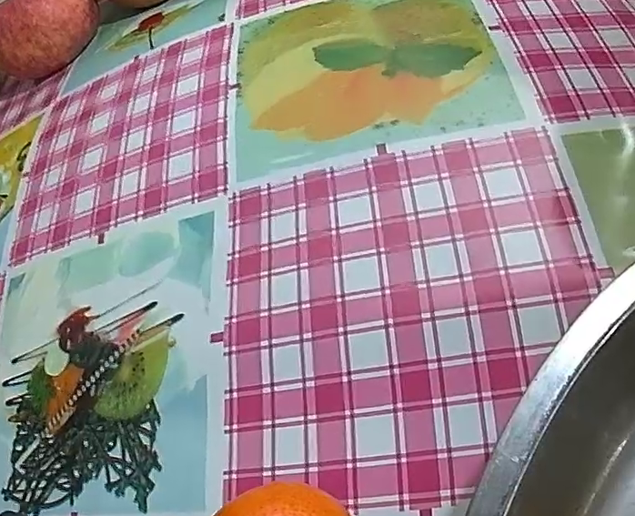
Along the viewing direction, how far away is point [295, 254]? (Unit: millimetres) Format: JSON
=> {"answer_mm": 195}
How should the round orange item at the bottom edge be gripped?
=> Gently, to avoid bruising it
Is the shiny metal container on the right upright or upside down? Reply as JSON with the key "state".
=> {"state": "upright"}
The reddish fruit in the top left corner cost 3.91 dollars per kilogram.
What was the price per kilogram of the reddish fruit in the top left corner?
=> It cost 3.91 dollars per kilogram.
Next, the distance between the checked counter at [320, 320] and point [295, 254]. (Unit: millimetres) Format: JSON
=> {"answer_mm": 29}
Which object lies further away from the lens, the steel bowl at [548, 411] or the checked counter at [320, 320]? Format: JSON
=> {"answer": "checked counter"}
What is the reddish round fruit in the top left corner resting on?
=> A pink and white checked tablecloth
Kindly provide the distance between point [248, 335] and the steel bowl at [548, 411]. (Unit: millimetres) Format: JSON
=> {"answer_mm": 103}
